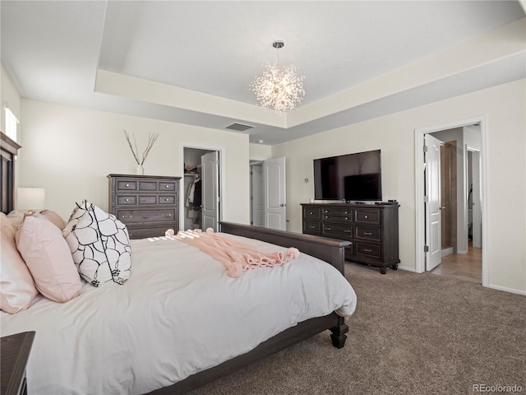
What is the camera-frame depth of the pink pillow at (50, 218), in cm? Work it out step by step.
Opposite edges: (35, 211), (65, 227)
Actual size across the view ≈ 26.6 cm
Size in the image = √((65 − 35)² + (227 − 211)²) = 34 px
Focal length ≈ 270 px
Depth = focal length × actual size ÷ size in the image = 270 × 26.6 ÷ 34 = 211.2 cm
